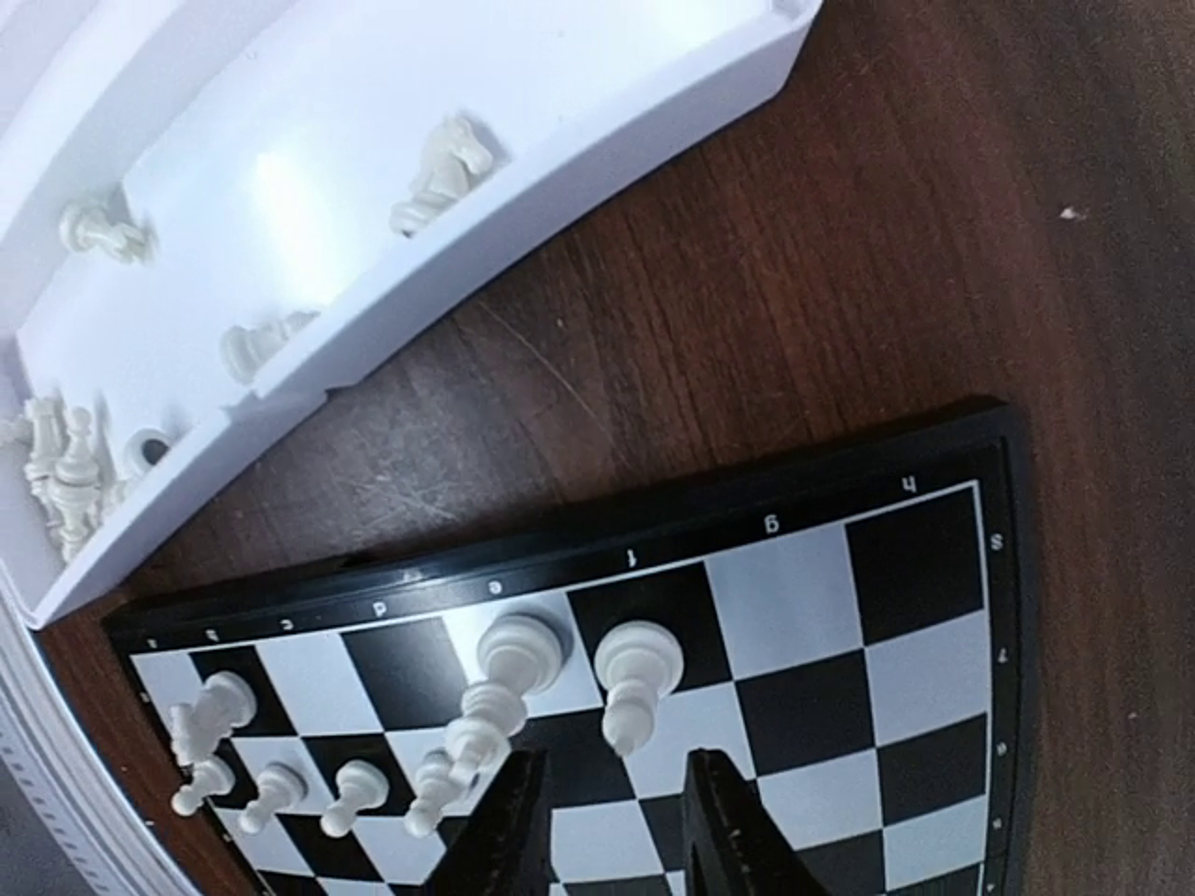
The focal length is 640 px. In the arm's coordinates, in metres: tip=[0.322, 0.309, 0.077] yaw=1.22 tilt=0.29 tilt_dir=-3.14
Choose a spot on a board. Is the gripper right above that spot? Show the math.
Board: at (897, 562)
Going straight down, the gripper lands at: (627, 721)
Offset right in the image ≈ 0.058 m
Offset up in the image ≈ 0.021 m
Image right, in the arm's axes = (cos(yaw), sin(yaw)) = (cos(1.22), sin(1.22)) = (0.344, 0.939)
Image up, in the arm's axes = (-sin(yaw), cos(yaw)) = (-0.939, 0.344)
Move = offset right × image right + offset up × image up = 0.058 × (0.344, 0.939) + 0.021 × (-0.939, 0.344) = (0.000, 0.062) m
Goal = tip + move = (0.322, 0.309) + (0.000, 0.062) = (0.322, 0.371) m
Distance to move = √(0.000² + 0.062²) = 0.062 m
Lined up (within 0.02 m)? 0.062 ≥ 0.02, so no
